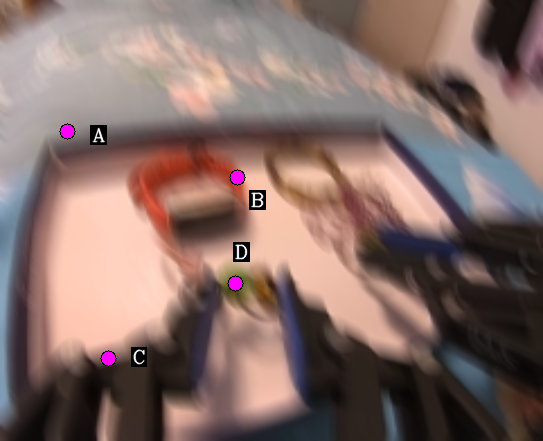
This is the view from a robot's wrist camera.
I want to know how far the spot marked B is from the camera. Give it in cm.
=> The depth is 19.2 cm.
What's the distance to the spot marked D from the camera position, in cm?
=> 12.0 cm.
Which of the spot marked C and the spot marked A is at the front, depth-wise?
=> Closer: the spot marked C
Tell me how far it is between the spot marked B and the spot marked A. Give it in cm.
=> That's roughly 27.6 cm.
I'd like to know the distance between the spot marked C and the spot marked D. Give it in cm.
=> It comes to 6.2 cm.
